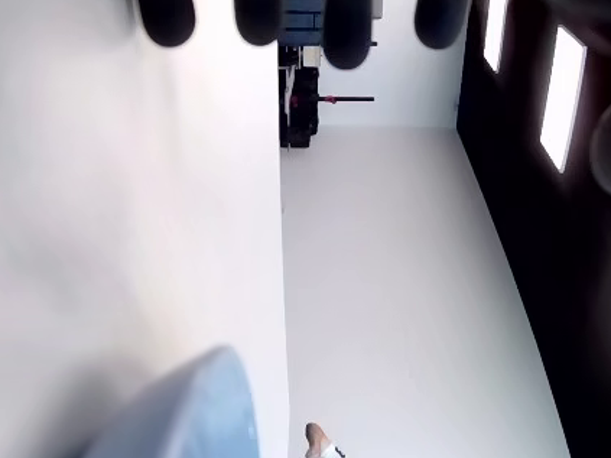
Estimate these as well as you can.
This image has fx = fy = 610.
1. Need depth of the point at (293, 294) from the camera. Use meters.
From where the picture was taken, the point at (293, 294) is about 3.506 meters away.
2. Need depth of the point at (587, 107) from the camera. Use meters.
From where the picture was taken, the point at (587, 107) is about 2.927 meters away.
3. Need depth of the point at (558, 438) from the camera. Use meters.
From where the picture was taken, the point at (558, 438) is about 2.786 meters away.
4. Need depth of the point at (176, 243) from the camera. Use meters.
From where the picture was taken, the point at (176, 243) is about 0.192 meters away.
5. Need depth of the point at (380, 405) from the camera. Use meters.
From where the picture was taken, the point at (380, 405) is about 2.956 meters away.
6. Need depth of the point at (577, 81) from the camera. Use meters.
From where the picture was taken, the point at (577, 81) is about 2.901 meters away.
